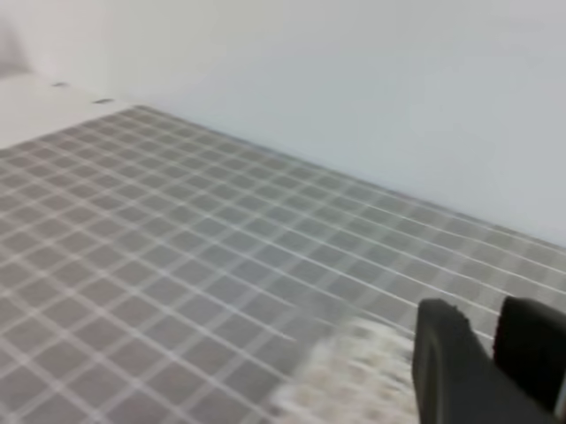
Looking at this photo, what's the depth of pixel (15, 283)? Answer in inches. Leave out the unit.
20.7
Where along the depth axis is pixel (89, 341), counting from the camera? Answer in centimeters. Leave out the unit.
46.3
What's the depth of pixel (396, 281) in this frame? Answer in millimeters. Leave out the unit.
563
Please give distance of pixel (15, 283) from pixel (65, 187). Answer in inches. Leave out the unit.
8.0
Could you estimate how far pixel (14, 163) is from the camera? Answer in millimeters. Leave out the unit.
751
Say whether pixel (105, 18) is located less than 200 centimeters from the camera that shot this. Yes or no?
Yes
